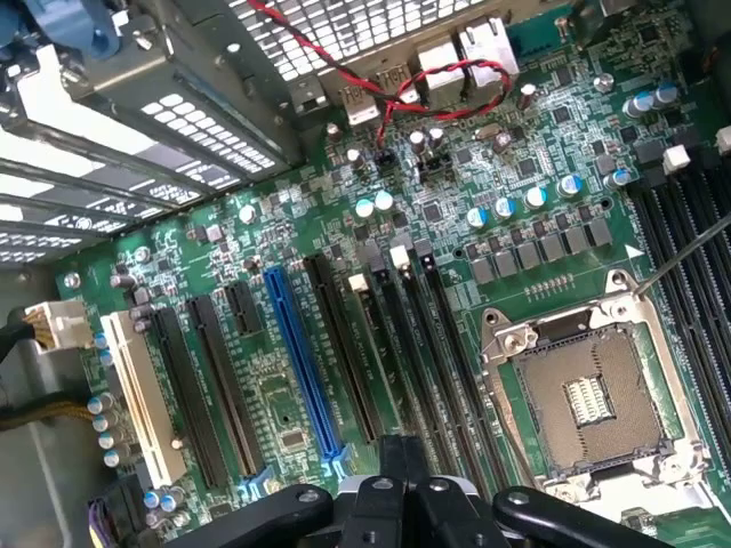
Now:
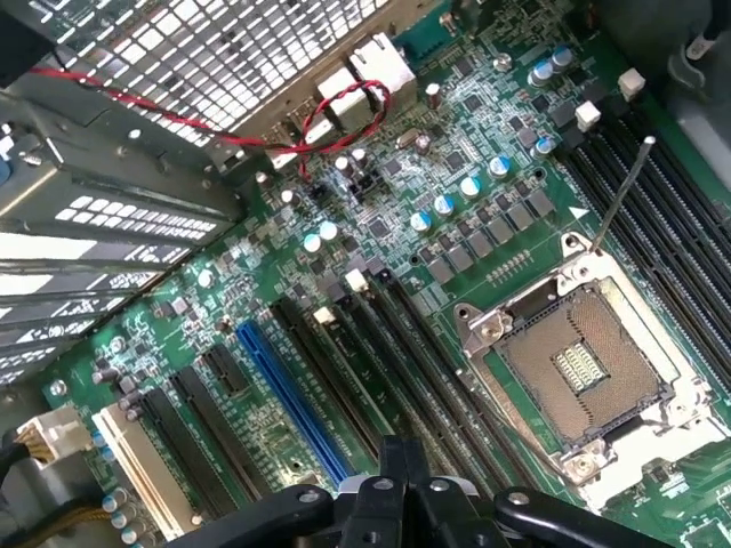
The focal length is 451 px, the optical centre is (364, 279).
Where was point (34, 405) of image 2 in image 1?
[44, 290]
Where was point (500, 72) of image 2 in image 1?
[598, 92]
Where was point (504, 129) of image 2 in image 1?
[584, 150]
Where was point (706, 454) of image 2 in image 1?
[684, 517]
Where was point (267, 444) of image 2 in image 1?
[263, 391]
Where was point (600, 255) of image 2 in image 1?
[642, 299]
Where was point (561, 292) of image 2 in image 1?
[593, 325]
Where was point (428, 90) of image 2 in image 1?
[524, 90]
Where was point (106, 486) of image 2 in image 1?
[95, 388]
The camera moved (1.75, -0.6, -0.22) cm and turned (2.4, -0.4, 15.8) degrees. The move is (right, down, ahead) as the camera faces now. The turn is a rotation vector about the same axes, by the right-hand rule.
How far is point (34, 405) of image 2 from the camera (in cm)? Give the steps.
Match in image 1: (44, 290)
Lens distortion: small
Corrected for the turn = (44, 290) rotated by (-2.4, 0.4, -15.8) degrees = (64, 395)
Shift in x = 64 - 34 = 30 px
Pixels from centre = 64 - 364 = -300 px
Depth = (focal length · move right - pixels from centre · move ahead) / shift = (451 · 1.75 - (-300) · (-0.22)) / 30 = (789.25 - 66) / 30 = 723.25 / 30 = 24.1 cm
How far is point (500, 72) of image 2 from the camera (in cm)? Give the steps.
Match in image 1: (598, 92)
Lens distortion: small
Corrected for the turn = (598, 92) rotated by (-2.4, 0.4, -15.8) degrees = (541, 57)
Shift in x = 541 - 500 = 41 px
Pixels from centre = 541 - 364 = 177 px
Depth = (focal length · move right - pixels from centre · move ahead) / shift = (451 · 1.75 - 177 · (-0.22)) / 41 = (789.25 - (-38.94)) / 41 = 828.19 / 41 = 20.2 cm
